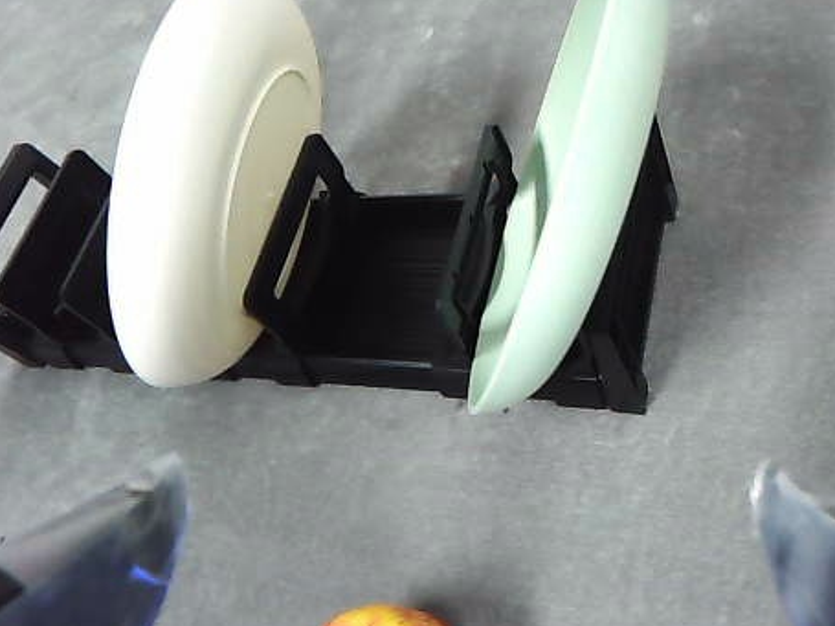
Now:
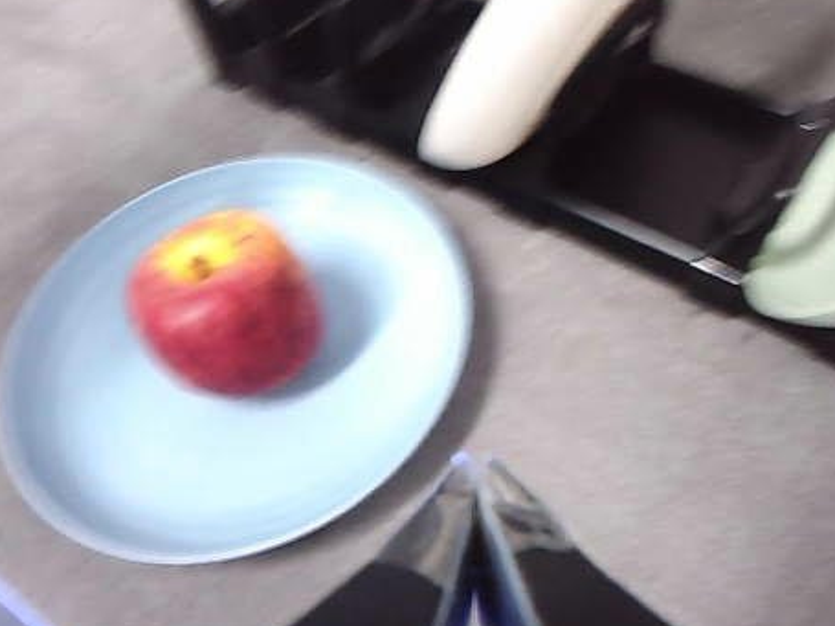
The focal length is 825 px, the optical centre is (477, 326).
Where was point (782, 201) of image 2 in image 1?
[487, 278]
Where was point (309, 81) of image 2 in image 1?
[93, 336]
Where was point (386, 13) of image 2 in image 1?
hidden
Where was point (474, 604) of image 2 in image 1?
on the gripper
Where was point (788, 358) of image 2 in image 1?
[543, 414]
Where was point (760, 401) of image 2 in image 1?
[529, 463]
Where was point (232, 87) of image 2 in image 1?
[41, 363]
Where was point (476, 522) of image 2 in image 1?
on the gripper
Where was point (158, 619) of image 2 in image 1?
out of view
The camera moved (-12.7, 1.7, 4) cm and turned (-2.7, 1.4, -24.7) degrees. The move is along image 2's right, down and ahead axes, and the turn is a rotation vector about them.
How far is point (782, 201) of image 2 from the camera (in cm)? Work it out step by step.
In image 1: (487, 278)
Lens distortion: small
Without the rotation = (487, 278) rotated by (2.7, -1.4, 24.7) degrees = (495, 244)
Shift in x = 495 - 782 = -287 px
Pixels from centre = 495 - 477 = 18 px
Depth = (focal length * move right - pixels from centre * move ahead) / shift = (825 * (-12.7) - 18 * 4) / (-287) = (-10477.5 - 72) / (-287) = -10549.5 / (-287) = 36.8 cm
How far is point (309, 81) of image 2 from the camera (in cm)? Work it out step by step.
In image 1: (93, 336)
Lens distortion: small
Without the rotation = (93, 336) rotated by (2.7, -1.4, 24.7) degrees = (107, 130)
Shift in x = 107 - 309 = -202 px
Pixels from centre = 107 - 477 = -370 px
Depth = (focal length * move right - pixels from centre * move ahead) / shift = (825 * (-12.7) - (-370) * 4) / (-202) = (-10477.5 - (-1480)) / (-202) = -8997.5 / (-202) = 44.5 cm
